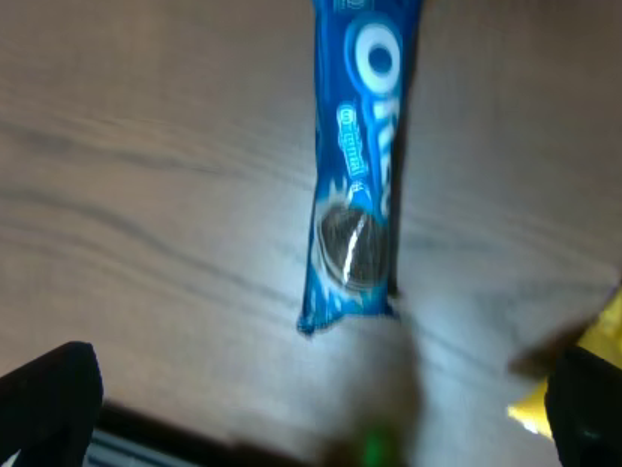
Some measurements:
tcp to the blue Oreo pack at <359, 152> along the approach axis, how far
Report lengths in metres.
0.135 m.
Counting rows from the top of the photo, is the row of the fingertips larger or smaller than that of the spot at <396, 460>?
Smaller.
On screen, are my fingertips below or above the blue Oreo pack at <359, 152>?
Below.
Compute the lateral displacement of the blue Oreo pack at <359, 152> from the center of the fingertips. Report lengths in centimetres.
1.9 cm to the right.
